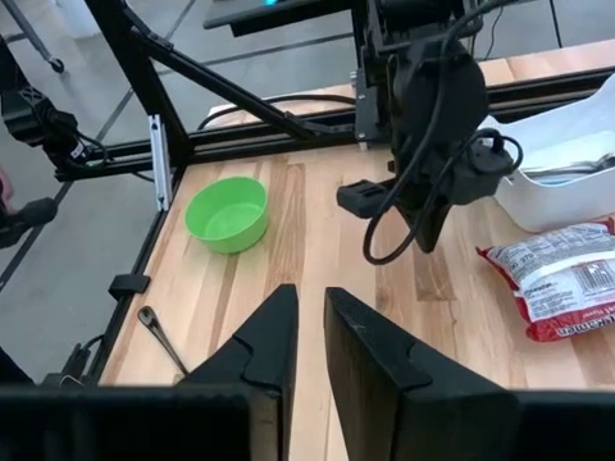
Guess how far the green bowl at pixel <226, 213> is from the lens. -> About 60.4cm.
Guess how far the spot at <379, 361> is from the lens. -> About 6.7cm.
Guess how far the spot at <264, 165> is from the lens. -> About 67.5cm.
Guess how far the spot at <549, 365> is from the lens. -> About 38.8cm.
